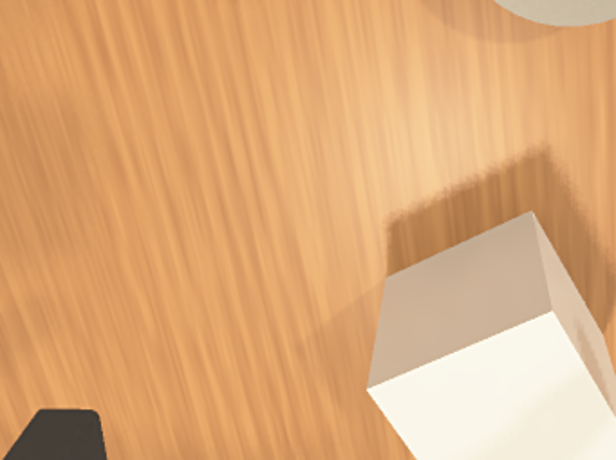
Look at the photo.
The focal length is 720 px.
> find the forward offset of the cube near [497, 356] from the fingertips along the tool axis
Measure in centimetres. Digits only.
5.1
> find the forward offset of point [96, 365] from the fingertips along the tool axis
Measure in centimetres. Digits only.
9.8
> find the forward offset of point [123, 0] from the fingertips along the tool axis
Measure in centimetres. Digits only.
9.5
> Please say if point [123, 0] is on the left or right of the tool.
left
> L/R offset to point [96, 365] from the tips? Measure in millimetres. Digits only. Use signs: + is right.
-104
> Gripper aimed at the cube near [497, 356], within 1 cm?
no
